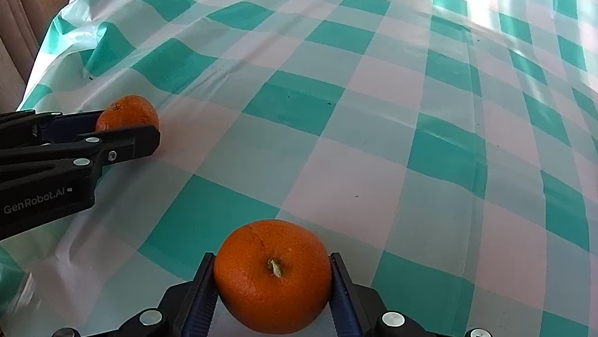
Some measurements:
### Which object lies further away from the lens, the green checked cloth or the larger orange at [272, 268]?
the green checked cloth

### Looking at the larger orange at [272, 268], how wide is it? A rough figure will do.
41 millimeters

